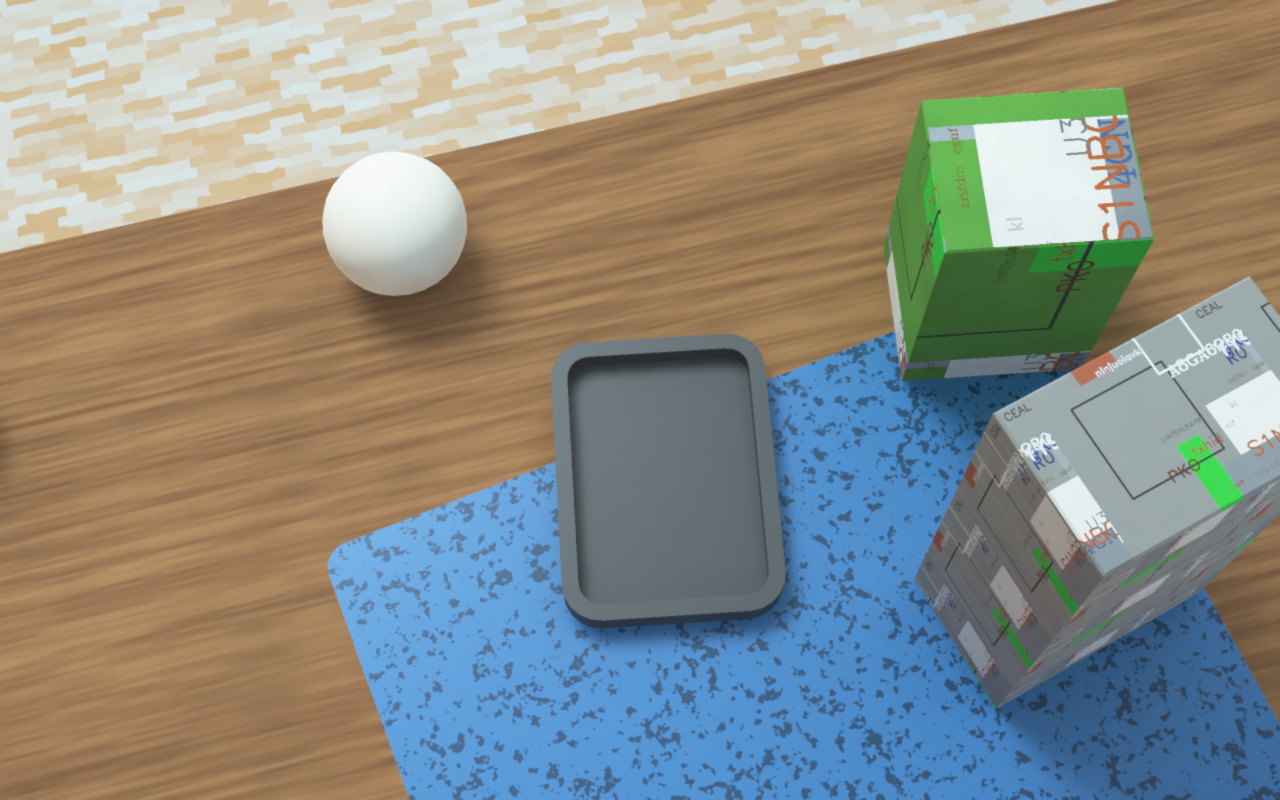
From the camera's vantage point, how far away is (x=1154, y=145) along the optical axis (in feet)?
2.456

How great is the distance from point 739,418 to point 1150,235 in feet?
0.578

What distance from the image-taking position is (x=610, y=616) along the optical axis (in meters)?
0.661

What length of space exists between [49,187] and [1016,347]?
1.179m

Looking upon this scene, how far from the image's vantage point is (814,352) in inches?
28.10

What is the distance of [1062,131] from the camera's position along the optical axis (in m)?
0.621

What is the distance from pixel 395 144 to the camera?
64.63 inches

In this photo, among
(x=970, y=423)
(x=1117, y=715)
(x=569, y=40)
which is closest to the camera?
(x=1117, y=715)

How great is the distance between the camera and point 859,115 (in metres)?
0.755

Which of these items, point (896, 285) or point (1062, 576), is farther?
point (896, 285)

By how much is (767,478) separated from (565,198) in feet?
0.498

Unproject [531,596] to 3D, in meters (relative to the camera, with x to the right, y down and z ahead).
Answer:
(-0.041, 0.075, 0.676)

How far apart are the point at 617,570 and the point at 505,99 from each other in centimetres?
104.8

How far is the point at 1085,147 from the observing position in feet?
2.030

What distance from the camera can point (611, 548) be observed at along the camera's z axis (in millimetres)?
680

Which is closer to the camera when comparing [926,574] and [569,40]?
[926,574]

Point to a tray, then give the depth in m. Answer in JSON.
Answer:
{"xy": [666, 481], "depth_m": 0.690}

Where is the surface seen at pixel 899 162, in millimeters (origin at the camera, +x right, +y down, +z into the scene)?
(109, -100, 746)

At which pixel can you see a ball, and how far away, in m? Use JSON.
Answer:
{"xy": [394, 223], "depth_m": 0.677}
